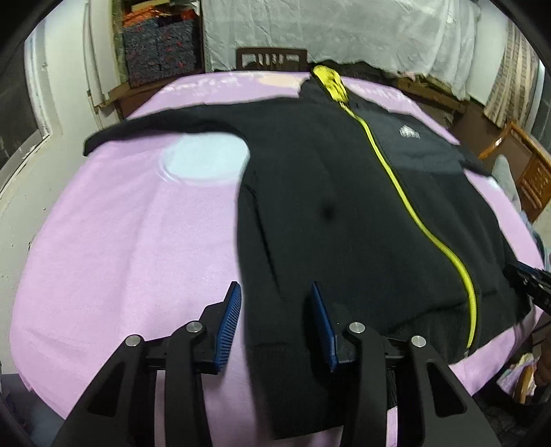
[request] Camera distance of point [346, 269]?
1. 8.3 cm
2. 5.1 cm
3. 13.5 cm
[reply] 3.
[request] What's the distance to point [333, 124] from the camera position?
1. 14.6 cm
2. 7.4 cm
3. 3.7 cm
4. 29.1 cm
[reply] 4.
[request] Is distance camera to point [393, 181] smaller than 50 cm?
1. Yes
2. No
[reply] 1.
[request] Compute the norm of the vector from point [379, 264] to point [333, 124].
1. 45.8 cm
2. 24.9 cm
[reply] 2.
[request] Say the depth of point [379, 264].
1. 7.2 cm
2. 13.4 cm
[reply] 2.
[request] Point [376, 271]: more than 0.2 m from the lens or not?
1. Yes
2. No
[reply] 2.
